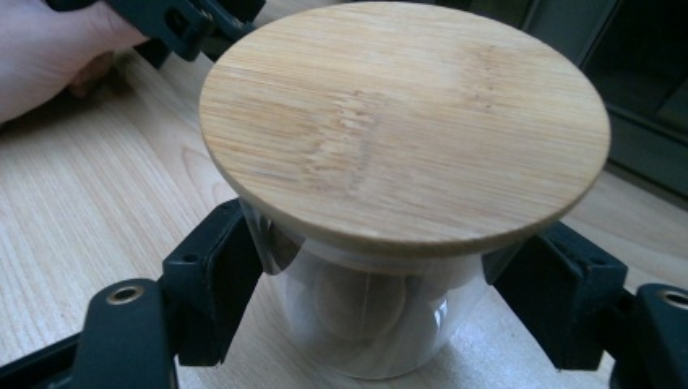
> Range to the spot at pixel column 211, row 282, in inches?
2.6 inches
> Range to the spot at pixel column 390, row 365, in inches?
3.2 inches
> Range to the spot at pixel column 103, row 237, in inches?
5.0 inches
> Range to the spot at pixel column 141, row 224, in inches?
5.2 inches
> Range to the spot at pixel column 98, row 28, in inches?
5.5 inches
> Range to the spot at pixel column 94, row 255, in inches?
4.8 inches
